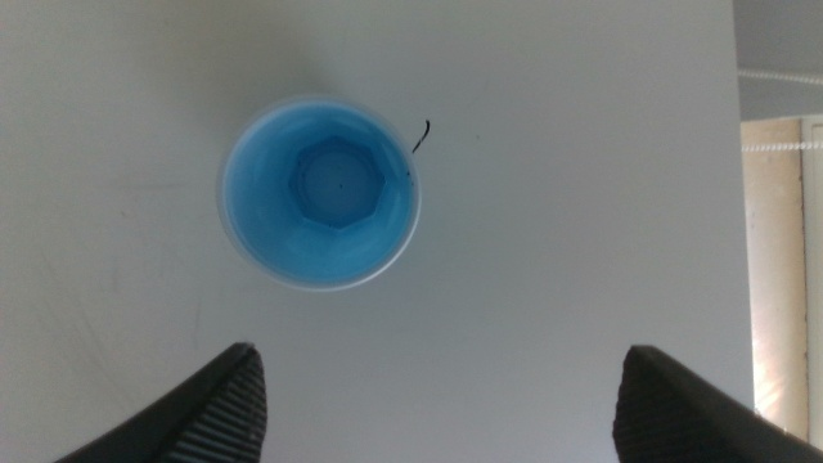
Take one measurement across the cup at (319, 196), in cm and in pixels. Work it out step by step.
Physical span: about 8.5 cm
Edge pixels: (278, 280), (363, 108)
Span in pixels = sqrt((363 - 278)^2 + (280 - 108)^2) = 192 px
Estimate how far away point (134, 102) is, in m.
0.281
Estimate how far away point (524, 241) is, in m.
0.303
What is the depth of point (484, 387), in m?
0.313
